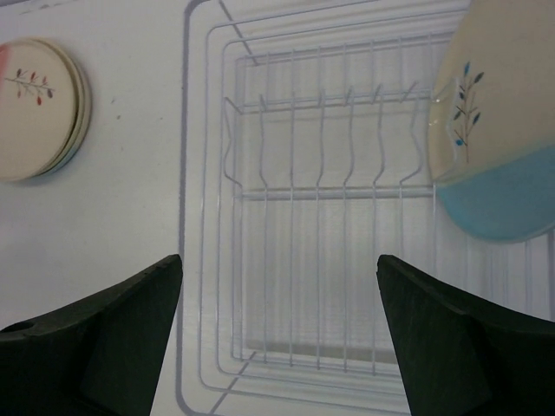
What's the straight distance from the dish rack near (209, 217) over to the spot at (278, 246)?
Approximately 9.9 cm.
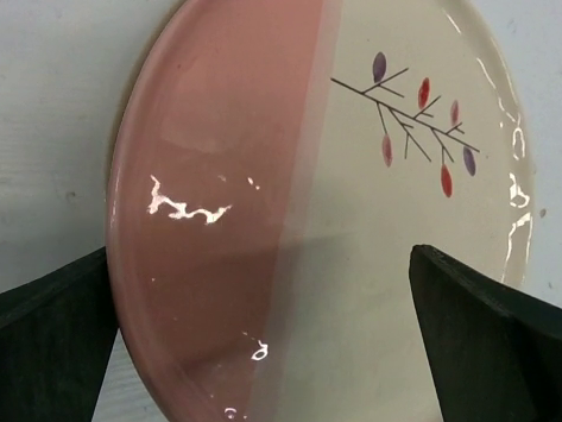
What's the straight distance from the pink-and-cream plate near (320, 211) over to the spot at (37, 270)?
Approximately 10.6 cm.
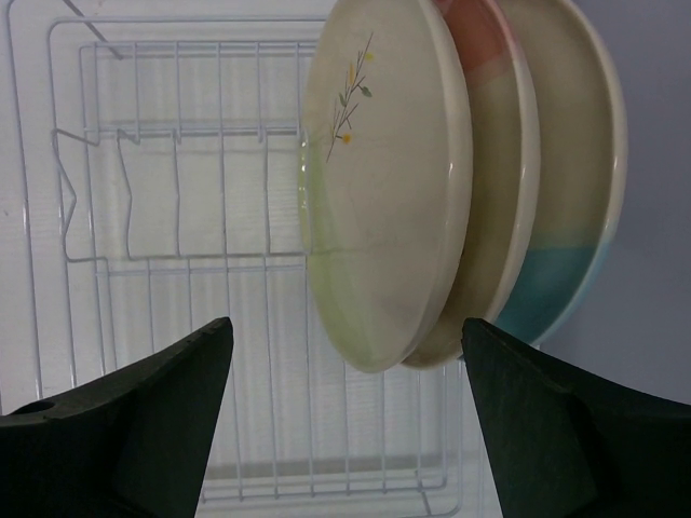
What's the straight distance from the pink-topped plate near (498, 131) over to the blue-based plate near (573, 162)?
Approximately 3.6 cm.
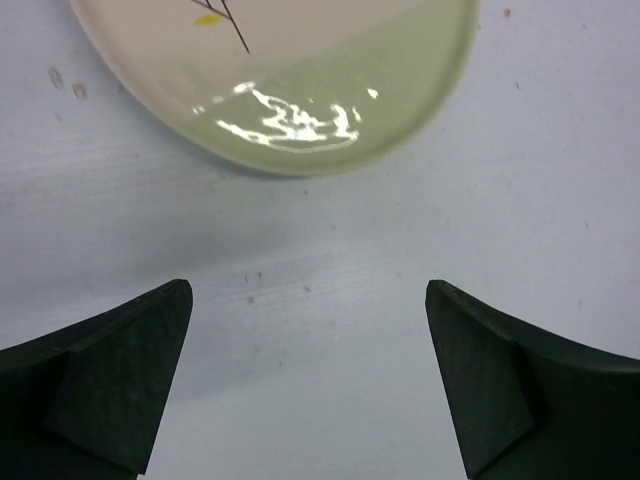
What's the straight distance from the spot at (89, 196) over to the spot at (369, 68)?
Approximately 15.9 cm.
